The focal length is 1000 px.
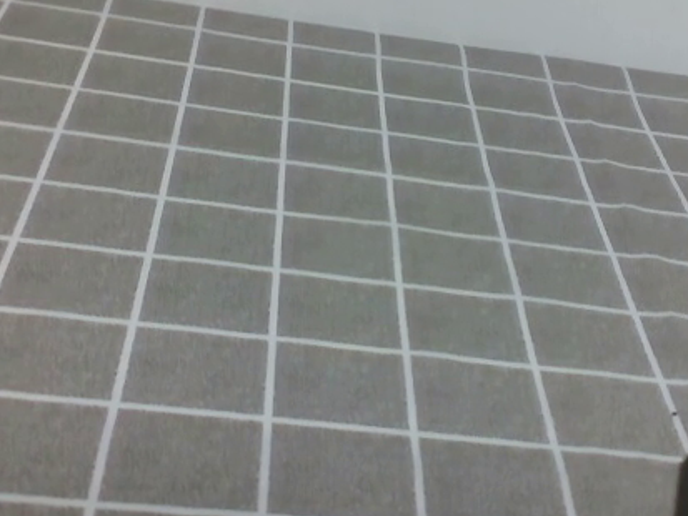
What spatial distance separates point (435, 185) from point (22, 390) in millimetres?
201

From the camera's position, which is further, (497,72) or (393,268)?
(497,72)

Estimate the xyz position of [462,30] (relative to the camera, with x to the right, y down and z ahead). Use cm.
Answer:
(6.3, -12.2, 54.1)

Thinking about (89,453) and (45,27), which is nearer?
(89,453)

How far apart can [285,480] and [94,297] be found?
0.320 ft

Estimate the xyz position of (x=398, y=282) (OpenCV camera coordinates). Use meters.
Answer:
(0.021, 0.009, 0.381)

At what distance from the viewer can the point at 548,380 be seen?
13.94 inches

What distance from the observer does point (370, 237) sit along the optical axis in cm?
40.0

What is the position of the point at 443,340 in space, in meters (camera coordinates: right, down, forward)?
(0.036, 0.030, 0.360)

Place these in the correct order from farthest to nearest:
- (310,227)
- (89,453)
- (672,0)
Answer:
(672,0)
(310,227)
(89,453)

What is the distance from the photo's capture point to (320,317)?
14.08 inches

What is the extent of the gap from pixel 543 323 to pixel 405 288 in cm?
5.4

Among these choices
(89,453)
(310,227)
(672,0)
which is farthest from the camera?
(672,0)

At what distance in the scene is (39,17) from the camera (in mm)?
486

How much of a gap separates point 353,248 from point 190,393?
100 millimetres

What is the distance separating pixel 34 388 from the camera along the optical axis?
12.23 inches

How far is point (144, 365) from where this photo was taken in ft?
1.07

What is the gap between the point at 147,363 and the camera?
327 millimetres

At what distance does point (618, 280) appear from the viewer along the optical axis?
407 millimetres

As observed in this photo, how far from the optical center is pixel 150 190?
1.302ft

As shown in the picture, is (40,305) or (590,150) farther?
(590,150)

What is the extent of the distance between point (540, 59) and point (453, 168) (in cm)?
13.3

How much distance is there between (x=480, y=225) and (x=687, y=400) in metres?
0.11
